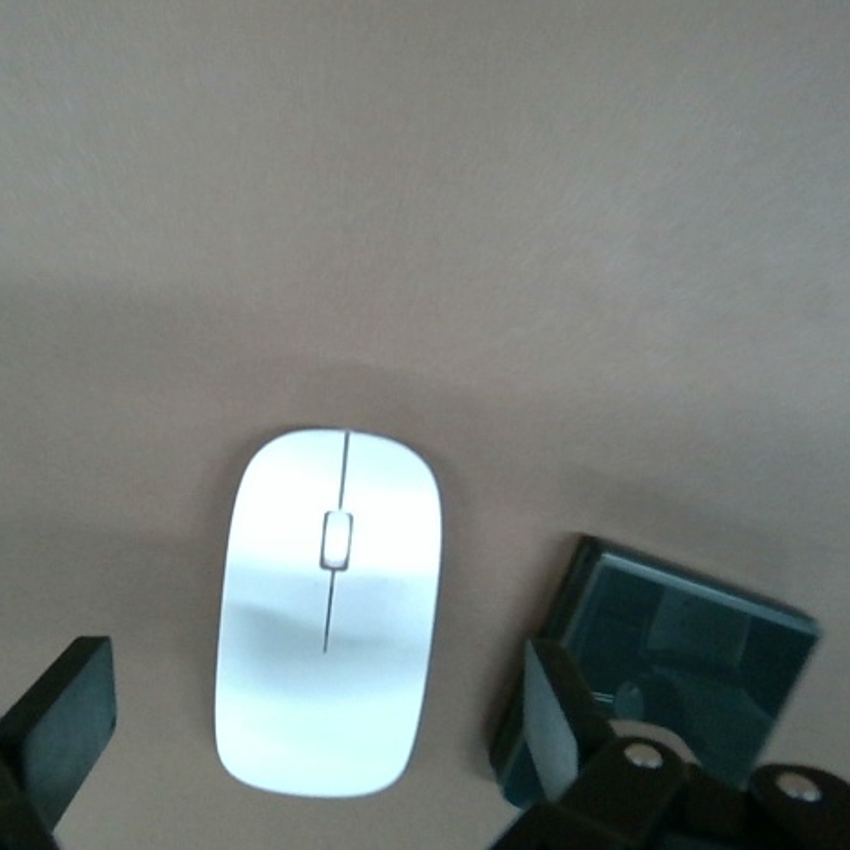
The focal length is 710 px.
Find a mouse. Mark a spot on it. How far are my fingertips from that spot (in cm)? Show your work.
Where the fingertips would meet: pixel (320, 688), depth ≈ 16.4 cm
Mouse: pixel (336, 522), depth ≈ 17.6 cm
Forward = object depth − fingertip depth = 17.6 − 16.4 = 1.2 cm
Right of the fingertips ≈ 0.3 cm
Down from the fingertips ≈ -3.7 cm
Straight-line distance = √(forward² + right² + down²) = √(1.2² + 0.3² + (-3.7)²) = 3.9 cm
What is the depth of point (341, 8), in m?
0.176
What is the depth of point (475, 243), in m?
0.186
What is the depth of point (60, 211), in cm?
18.3
